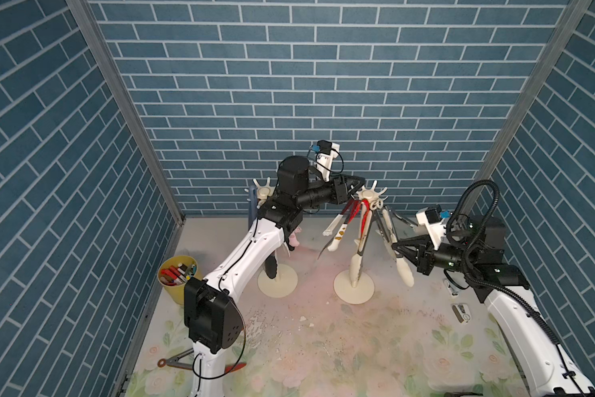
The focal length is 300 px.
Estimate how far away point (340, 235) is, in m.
0.778
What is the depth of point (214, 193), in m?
1.177
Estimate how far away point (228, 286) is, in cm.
51.5
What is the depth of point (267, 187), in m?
0.740
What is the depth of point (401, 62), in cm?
81.6
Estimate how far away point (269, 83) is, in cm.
86.2
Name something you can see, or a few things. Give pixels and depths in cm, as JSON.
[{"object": "yellow cup", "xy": [174, 260], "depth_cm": 91.0}]
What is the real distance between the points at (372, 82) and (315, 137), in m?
0.239
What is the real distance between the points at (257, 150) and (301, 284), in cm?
49.2
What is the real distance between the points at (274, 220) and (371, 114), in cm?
55.5
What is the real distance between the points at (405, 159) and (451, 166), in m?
0.186
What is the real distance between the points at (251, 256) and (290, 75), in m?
0.580
